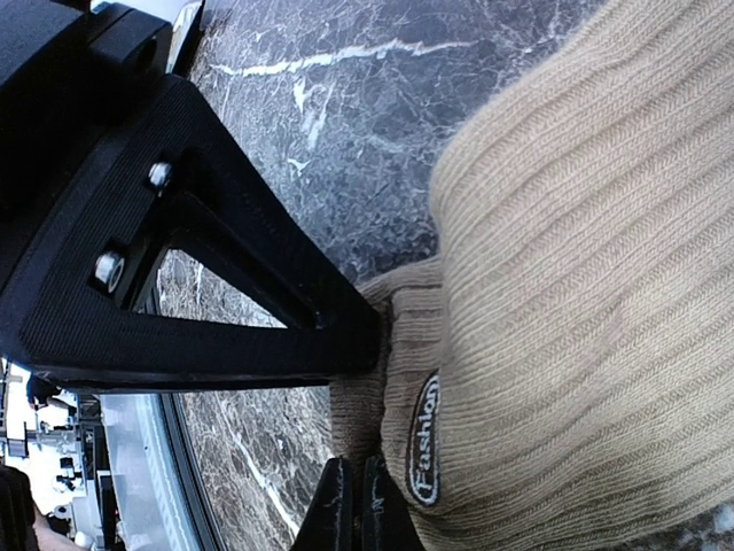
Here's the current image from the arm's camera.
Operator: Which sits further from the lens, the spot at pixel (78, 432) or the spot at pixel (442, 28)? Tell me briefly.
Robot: The spot at pixel (78, 432), by depth.
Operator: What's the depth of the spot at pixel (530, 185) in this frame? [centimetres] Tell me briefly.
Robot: I'd estimate 6.6 centimeters.
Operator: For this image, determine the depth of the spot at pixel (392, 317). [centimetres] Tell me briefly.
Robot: Somewhere near 9.7 centimeters.
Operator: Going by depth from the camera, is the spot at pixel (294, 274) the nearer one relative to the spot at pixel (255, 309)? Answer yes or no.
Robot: Yes.
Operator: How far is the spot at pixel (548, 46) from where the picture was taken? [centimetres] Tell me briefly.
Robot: That's 7.2 centimeters.
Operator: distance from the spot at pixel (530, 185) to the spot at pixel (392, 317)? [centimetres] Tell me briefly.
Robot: approx 4.7 centimeters
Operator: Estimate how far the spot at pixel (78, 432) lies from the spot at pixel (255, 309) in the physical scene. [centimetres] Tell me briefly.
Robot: approx 305.7 centimeters
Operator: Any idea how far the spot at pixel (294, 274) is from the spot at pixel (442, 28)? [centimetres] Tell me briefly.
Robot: Close to 8.2 centimeters.
